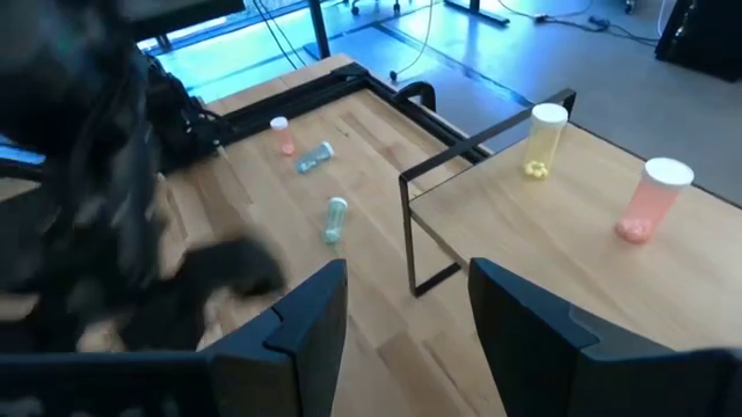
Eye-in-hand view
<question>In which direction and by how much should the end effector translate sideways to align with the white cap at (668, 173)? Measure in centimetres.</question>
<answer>17.3 cm to the right</answer>
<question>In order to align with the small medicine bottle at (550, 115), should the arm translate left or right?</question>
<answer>right</answer>
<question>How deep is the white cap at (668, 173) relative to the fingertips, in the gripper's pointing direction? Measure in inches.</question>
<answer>5.3 in</answer>
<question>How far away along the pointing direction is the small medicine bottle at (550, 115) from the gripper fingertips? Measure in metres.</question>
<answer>0.204 m</answer>
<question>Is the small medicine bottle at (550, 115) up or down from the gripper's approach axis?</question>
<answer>up</answer>
